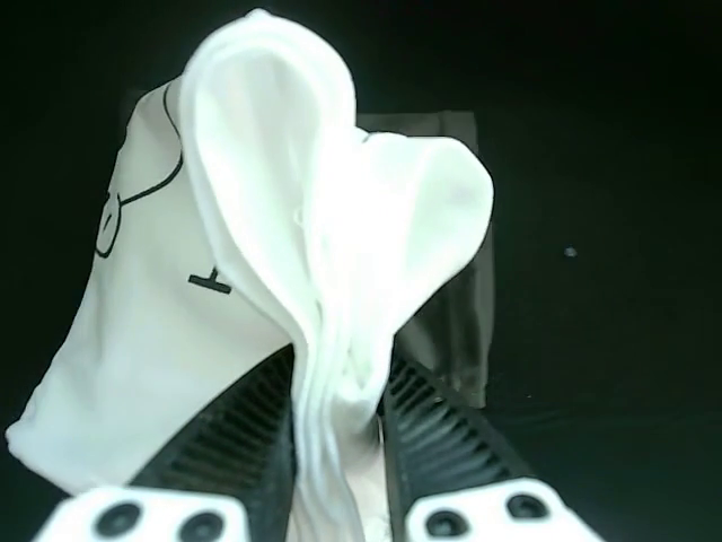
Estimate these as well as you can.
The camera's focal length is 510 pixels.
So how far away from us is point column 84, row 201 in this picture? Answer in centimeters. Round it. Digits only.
23
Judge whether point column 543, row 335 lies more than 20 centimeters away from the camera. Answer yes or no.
Yes
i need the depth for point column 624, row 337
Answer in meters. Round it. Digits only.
0.31
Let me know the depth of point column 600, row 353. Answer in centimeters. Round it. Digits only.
31
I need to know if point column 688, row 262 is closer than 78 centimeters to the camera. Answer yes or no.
Yes
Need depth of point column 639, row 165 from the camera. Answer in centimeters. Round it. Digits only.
32
